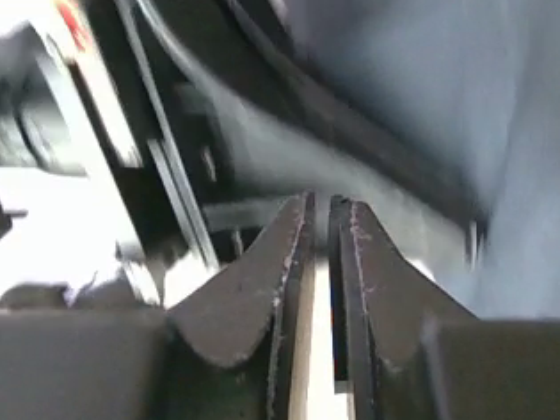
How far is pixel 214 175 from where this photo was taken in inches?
8.39

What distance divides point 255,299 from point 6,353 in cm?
5.7

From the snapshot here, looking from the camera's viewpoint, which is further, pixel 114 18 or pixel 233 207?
pixel 233 207

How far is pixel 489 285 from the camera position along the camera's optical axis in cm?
21.5

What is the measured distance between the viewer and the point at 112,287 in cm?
59.7

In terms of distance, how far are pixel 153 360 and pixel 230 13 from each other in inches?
6.71

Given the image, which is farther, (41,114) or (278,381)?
(41,114)

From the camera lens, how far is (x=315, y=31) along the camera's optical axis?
0.825ft

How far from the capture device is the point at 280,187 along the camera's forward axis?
0.210 metres

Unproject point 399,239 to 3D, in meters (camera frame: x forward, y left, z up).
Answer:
(0.206, -0.035, -0.008)

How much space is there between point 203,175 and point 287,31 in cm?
5.1

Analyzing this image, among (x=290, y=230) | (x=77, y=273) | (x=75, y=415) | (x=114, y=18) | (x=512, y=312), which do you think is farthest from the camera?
(x=77, y=273)

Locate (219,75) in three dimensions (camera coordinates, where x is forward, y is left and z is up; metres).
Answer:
(0.186, 0.016, 0.036)

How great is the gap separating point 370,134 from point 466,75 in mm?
32

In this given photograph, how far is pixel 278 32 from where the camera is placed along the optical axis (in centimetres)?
20.6

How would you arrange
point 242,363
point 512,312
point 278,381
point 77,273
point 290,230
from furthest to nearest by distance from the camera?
point 77,273, point 512,312, point 290,230, point 278,381, point 242,363

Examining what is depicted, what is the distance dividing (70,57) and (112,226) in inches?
2.11

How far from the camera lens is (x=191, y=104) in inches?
7.91

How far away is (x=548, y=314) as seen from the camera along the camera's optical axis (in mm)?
196

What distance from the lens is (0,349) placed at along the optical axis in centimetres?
3.6

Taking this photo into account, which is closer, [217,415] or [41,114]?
[217,415]

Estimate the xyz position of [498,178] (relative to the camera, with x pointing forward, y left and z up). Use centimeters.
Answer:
(19.0, -6.1, 0.9)

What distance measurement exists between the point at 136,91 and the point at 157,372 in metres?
0.160
